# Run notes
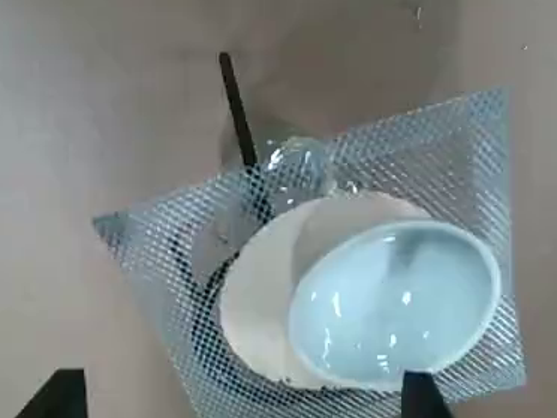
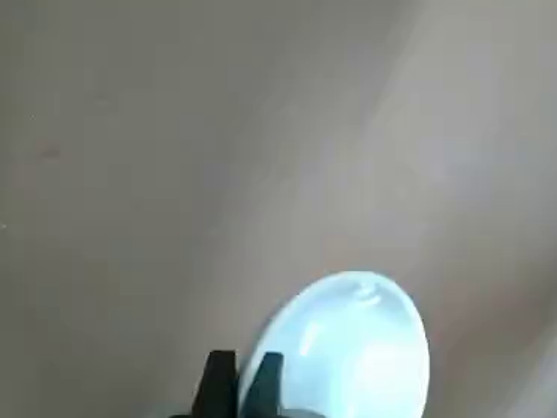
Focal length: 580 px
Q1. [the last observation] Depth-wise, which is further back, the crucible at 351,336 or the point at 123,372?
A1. The point at 123,372 sits farther back.

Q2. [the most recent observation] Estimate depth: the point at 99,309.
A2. It's about 412mm away.

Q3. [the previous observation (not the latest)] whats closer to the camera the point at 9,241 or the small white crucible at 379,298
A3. The nearer one is the small white crucible at 379,298.

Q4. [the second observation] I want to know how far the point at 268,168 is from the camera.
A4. Approximately 413mm.

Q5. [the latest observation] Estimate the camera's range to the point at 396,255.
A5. It's roughly 492mm from the lens.

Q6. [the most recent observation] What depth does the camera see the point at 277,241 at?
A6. It's about 443mm away.

